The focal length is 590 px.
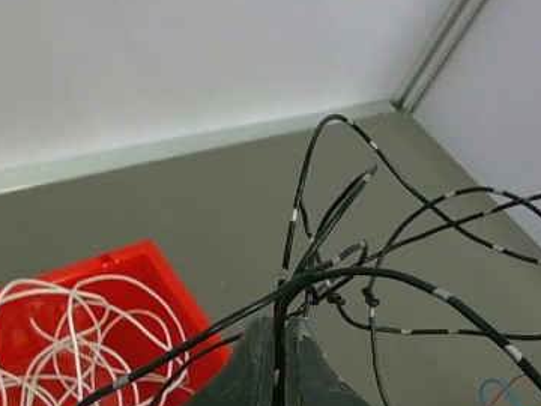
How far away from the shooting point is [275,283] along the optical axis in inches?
19.92

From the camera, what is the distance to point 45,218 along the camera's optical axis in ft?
1.533

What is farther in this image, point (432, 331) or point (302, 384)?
point (432, 331)

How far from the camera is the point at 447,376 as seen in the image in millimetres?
500

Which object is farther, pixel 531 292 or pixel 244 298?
pixel 531 292

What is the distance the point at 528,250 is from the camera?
0.683 metres

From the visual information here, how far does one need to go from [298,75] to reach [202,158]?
15.4cm

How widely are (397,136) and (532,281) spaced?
242mm

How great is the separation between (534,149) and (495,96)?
0.269ft

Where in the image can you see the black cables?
[367,296]

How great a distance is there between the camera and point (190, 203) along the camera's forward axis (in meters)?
0.536

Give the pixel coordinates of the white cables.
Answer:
(66, 348)

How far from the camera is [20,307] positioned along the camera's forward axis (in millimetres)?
332

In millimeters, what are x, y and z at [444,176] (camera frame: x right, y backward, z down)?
(214, -726, -32)

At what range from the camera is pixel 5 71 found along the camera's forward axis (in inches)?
17.19

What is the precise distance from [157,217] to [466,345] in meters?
0.307

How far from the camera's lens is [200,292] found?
0.470 metres

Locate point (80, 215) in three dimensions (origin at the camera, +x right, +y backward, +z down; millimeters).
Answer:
(-155, -482, 11)

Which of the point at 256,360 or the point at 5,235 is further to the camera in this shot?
the point at 5,235
